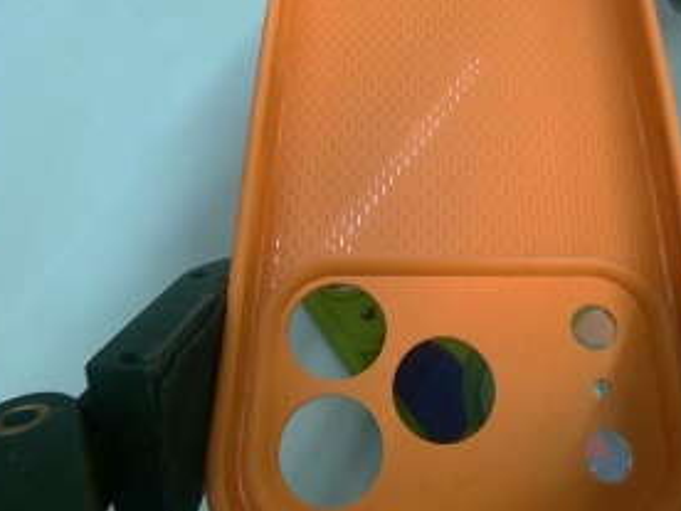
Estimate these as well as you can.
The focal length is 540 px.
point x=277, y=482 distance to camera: 7.5 centimeters.
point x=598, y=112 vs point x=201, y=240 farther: Point x=201, y=240.
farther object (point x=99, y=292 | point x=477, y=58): Point x=99, y=292.
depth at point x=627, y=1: 9.4 centimeters.
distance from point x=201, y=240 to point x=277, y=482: 11.6 centimeters.
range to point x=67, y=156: 19.4 centimeters.
